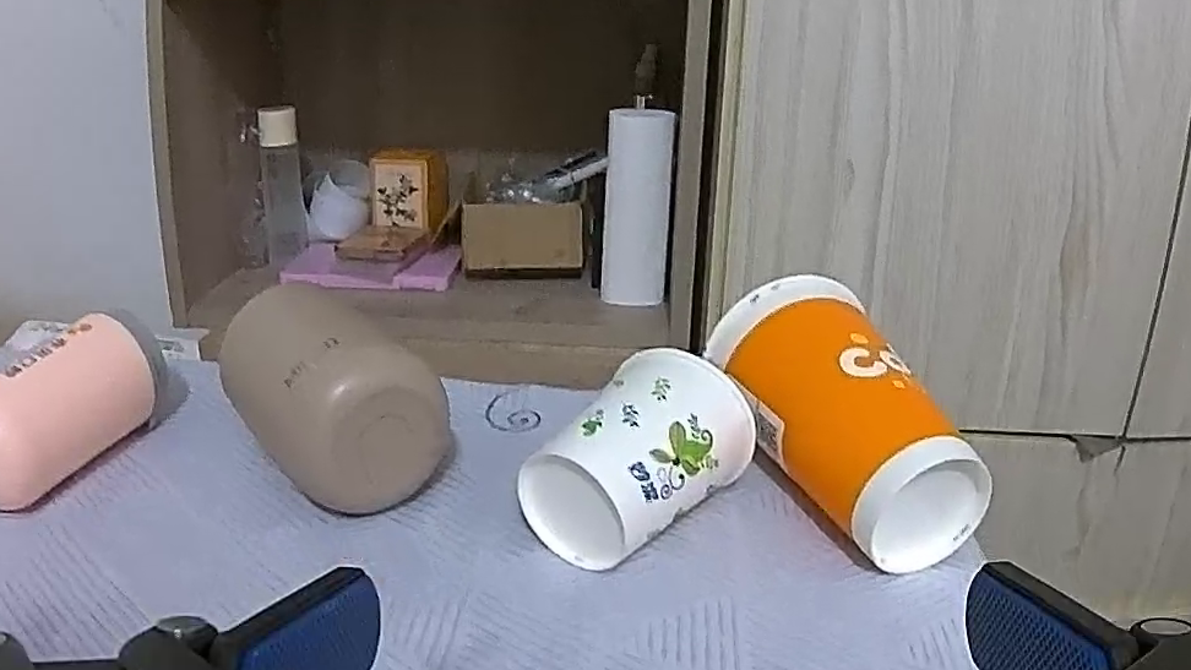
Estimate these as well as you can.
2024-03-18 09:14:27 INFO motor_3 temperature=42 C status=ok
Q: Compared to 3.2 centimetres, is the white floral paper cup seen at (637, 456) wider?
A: Yep.
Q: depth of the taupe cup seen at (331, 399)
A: 33.6 centimetres.
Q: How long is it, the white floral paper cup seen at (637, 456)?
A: 10.0 centimetres.
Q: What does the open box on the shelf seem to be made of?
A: Brown cardboard
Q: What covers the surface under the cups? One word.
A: Tablecloth
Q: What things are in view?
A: There are four cups lying on their sides, with a clear bottle, some boxes, a white roll and other small items in a cabinet behind them.
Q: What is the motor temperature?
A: The motor temperature is 42 C.
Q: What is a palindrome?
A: A palindrome is a word or phrase that reads the same forwards and backwards, such as "level".
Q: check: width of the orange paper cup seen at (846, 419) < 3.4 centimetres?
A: Nope.
